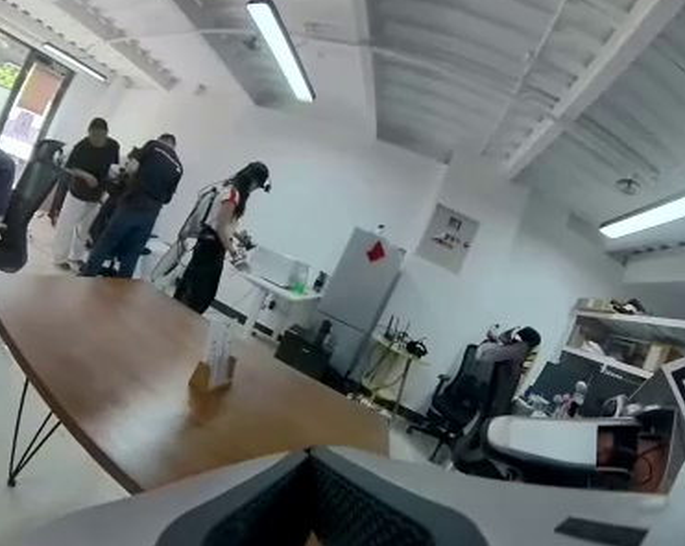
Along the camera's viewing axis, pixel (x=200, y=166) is 348 centimeters out.
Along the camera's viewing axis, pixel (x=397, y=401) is 251 centimeters out.
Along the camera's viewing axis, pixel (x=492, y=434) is 15 centimeters out.
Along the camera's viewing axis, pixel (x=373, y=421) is 70 centimeters out.
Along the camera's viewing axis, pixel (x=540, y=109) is 181 centimeters out.
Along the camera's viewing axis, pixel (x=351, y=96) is 292 centimeters out.
